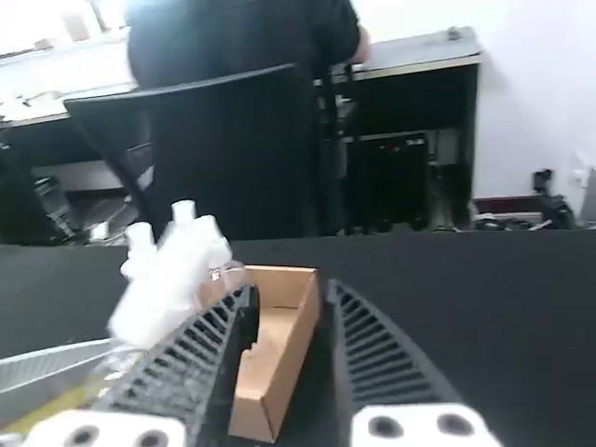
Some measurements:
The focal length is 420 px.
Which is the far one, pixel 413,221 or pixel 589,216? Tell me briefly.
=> Of pixel 413,221 and pixel 589,216, the one farther from the camera is pixel 413,221.
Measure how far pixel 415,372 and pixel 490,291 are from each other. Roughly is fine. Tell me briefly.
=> The estimated distance from pixel 490,291 to pixel 415,372 is 34cm.
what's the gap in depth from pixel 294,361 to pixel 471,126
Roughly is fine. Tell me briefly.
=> With pixel 294,361 set to zero depth, pixel 471,126 sits at 109cm.
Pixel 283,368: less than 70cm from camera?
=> yes
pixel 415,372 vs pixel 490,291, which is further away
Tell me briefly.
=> Between pixel 415,372 and pixel 490,291, the object deeper in the scene is pixel 490,291.
